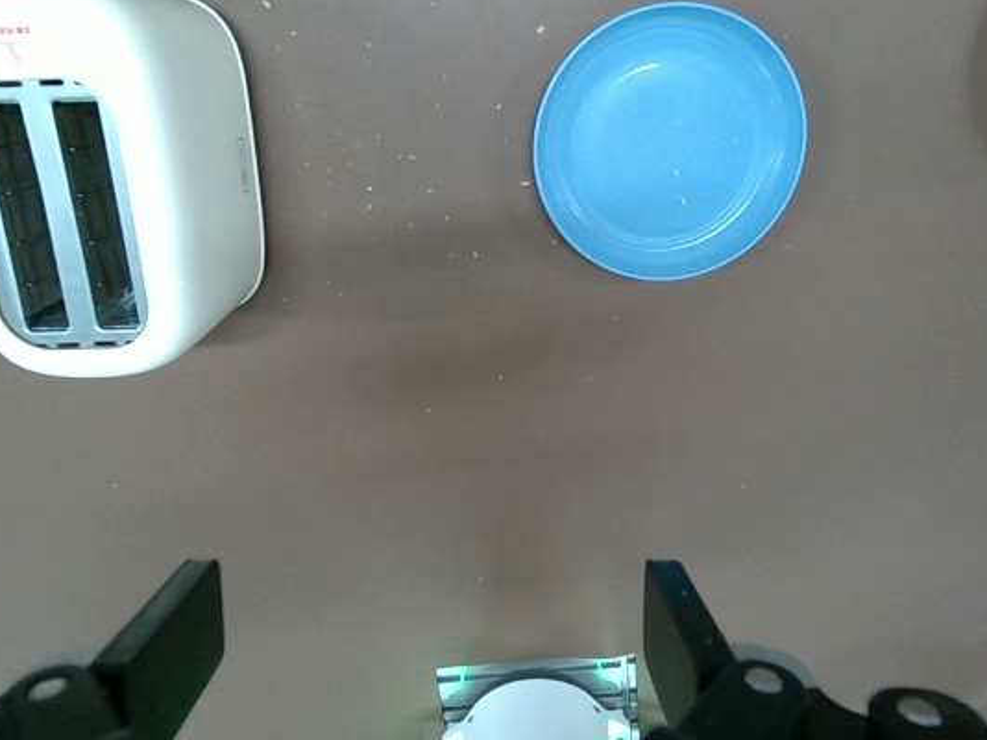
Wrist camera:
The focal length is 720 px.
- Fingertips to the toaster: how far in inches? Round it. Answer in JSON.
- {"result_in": 14}
